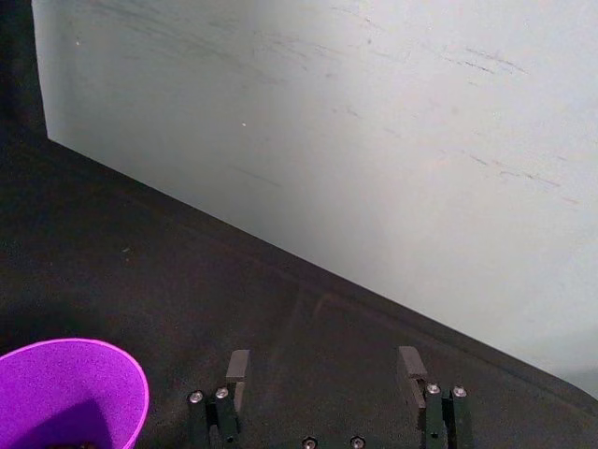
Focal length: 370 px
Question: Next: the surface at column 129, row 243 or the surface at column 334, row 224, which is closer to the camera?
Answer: the surface at column 129, row 243

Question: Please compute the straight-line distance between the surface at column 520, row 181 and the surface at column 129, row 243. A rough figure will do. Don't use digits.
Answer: five hundred ninety-two millimetres

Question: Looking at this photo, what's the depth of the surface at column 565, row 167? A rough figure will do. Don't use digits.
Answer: five hundred seventy-four millimetres

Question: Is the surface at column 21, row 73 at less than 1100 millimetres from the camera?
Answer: yes

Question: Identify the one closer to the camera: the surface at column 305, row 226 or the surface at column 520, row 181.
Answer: the surface at column 520, row 181

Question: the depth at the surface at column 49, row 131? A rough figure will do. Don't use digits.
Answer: eight hundred ninety-one millimetres

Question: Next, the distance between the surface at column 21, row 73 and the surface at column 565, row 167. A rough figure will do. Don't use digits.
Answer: nine hundred ninety-eight millimetres

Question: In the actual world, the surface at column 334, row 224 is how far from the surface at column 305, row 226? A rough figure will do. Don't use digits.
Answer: sixty-four millimetres

